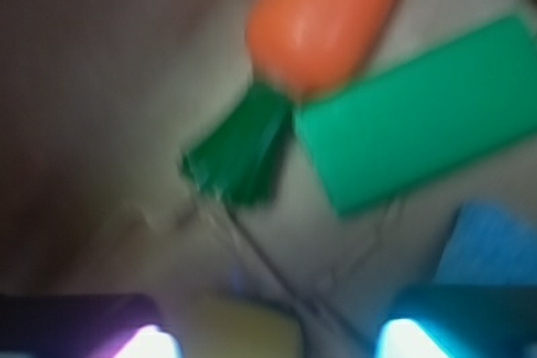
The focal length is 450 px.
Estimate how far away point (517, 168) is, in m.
0.116
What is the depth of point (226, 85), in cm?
12.3
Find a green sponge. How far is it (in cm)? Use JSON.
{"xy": [485, 89], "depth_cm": 10.3}
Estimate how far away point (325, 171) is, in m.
0.108
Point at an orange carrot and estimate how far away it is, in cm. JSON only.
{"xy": [316, 20], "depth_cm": 9.7}
